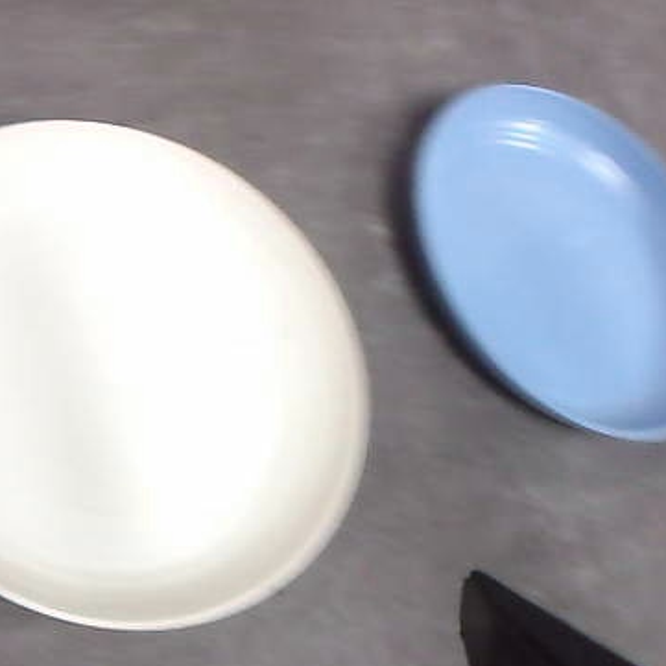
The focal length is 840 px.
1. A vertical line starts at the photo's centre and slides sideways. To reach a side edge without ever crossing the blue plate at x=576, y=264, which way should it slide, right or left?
Left
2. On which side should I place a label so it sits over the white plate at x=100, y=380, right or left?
Left
